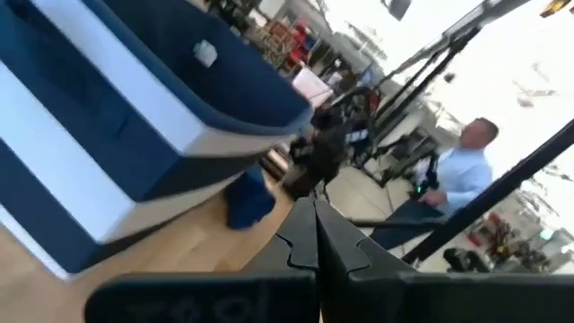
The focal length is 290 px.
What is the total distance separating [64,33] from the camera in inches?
8.27

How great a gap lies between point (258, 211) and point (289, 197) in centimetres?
26.5

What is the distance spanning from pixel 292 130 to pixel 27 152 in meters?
0.26

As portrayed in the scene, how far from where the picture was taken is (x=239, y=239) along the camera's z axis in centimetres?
54.3

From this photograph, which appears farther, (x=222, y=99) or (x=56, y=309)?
(x=222, y=99)

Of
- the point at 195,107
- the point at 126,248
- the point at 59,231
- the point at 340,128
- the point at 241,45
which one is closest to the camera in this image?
the point at 195,107

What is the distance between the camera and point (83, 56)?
0.21 m

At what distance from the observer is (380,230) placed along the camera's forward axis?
864 millimetres

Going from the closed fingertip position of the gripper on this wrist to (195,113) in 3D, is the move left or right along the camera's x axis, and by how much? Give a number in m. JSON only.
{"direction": "left", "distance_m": 0.073}

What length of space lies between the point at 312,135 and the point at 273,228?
229 millimetres

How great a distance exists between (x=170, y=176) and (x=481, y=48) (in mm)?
4776

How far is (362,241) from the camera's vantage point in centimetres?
7.2

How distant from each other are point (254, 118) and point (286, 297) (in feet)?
1.81

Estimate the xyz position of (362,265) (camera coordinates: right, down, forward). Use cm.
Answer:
(1.6, 2.1, 6.1)

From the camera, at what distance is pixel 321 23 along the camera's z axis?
446.2cm

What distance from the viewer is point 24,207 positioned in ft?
0.92

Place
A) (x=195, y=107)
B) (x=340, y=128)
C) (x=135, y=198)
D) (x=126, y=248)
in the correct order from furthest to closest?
(x=340, y=128)
(x=126, y=248)
(x=135, y=198)
(x=195, y=107)

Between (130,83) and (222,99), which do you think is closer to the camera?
(130,83)

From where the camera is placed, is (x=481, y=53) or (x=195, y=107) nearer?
(x=195, y=107)

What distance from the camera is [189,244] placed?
45.1 cm

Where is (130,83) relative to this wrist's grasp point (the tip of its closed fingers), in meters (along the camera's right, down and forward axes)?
(-0.121, -0.075, 0.093)

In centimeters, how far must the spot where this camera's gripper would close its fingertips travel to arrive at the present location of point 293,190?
75.2

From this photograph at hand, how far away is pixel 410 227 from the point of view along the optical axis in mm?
837

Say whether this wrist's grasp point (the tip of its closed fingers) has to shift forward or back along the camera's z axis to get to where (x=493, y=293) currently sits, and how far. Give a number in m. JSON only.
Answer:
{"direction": "back", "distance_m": 0.075}

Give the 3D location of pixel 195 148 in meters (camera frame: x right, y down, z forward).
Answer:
(-0.070, -0.012, 0.218)

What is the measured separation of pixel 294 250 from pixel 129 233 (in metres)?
0.29

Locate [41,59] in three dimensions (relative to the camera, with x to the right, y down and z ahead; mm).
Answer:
(-193, -82, 225)
